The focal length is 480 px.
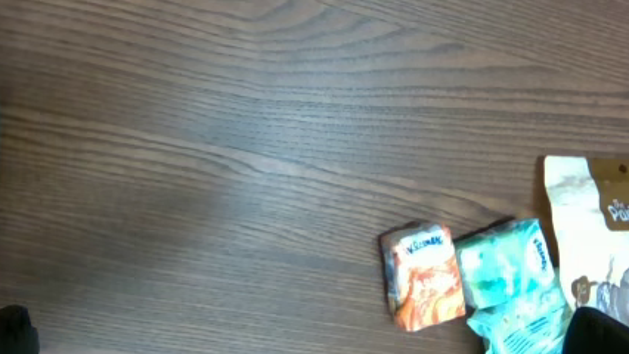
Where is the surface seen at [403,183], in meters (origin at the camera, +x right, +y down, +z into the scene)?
(0.071, 0.005, 0.396)

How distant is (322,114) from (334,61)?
4.3 cm

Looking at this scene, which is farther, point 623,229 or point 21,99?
point 623,229

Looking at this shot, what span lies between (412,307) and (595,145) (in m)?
0.230

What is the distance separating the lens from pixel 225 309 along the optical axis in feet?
1.189

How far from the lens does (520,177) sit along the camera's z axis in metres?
0.426

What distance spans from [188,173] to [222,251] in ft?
0.211

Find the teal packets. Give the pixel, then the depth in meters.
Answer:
(513, 298), 0.395 meters

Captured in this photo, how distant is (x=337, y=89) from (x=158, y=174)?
151 millimetres

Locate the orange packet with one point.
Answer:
[424, 275]

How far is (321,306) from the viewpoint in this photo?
0.383 meters

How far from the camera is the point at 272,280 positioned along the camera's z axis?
1.217 ft

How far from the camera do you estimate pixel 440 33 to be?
399 millimetres

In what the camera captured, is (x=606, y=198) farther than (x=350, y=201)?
Yes

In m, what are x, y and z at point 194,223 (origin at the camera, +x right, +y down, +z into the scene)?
(-0.090, 0.034, 0.352)

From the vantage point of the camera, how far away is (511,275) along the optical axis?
393 mm

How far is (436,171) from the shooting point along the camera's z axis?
404 millimetres

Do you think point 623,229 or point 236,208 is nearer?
point 236,208

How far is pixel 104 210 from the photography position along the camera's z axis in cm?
33.4
